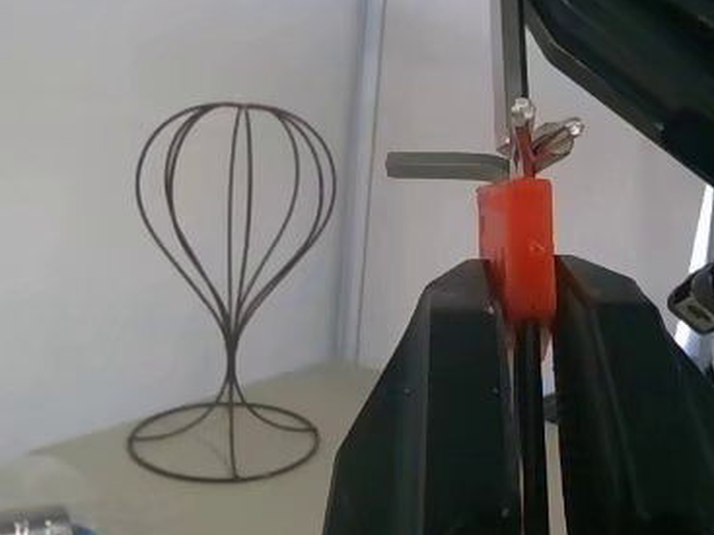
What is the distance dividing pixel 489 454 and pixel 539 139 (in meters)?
0.047

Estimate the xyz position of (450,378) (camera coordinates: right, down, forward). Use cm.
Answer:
(0.8, 1.0, 7.0)

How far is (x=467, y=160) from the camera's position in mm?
103

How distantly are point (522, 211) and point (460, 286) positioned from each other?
0.041 ft

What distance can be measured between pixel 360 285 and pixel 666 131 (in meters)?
0.932

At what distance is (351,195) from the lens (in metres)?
0.996

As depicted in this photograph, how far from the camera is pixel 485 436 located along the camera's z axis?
0.064m

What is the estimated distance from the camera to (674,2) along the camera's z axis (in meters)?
0.096

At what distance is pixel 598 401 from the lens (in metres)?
0.068

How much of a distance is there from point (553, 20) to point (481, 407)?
0.062 m

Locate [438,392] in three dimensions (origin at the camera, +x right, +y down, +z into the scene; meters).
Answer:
(0.007, 0.011, 0.068)

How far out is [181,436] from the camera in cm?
66.0

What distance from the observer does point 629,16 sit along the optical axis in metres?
0.098

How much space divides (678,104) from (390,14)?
0.904 meters

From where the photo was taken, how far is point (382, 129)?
98.5 centimetres

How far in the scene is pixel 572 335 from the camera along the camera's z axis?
0.079 meters

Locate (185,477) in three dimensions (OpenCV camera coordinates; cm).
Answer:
(-12.5, 15.5, 59.5)
